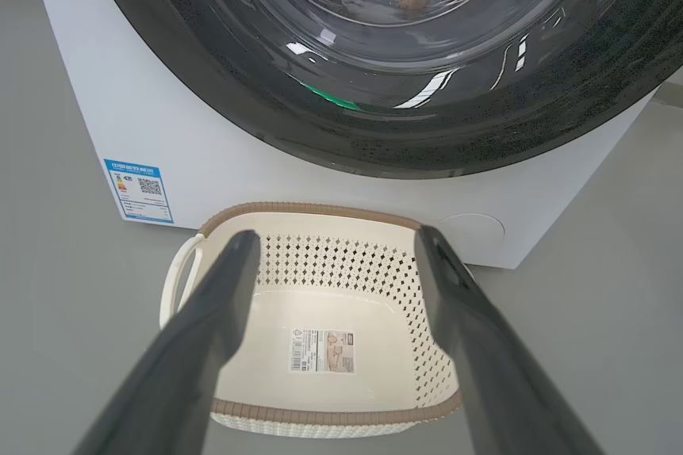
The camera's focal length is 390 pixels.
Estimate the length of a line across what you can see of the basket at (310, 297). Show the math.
Physical size: about 22.4 cm
Endpoints: (310, 204), (310, 437)
Apparent size = 437 - 204 = 233 px
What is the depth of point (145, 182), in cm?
46.7
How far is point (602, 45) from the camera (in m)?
0.303
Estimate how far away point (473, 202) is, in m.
0.477
